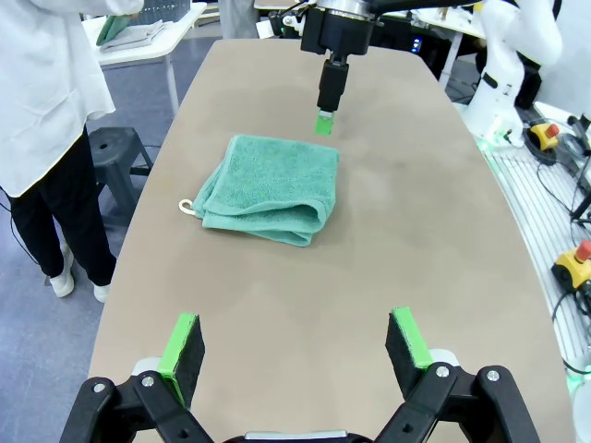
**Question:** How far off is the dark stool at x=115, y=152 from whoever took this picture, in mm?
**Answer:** 1221 millimeters

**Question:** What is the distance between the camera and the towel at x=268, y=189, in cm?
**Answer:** 47.0 centimeters

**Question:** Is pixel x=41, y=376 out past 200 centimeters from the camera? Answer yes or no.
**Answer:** no

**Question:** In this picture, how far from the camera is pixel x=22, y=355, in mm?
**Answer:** 1046 millimeters

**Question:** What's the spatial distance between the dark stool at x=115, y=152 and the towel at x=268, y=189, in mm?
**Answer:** 1056 millimeters

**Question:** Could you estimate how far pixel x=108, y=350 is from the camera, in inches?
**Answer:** 12.6 inches

